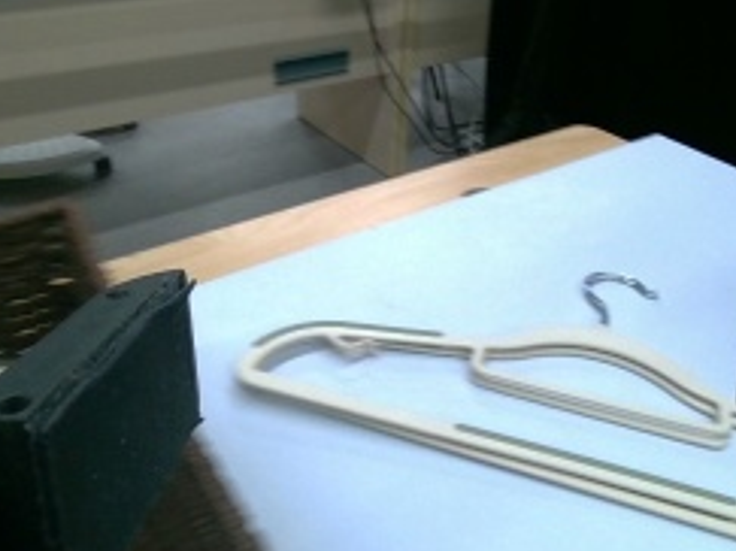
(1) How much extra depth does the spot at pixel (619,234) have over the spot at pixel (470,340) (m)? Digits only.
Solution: 0.12
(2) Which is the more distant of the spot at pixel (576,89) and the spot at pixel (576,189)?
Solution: spot at pixel (576,89)
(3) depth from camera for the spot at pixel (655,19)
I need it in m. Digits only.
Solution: 1.25
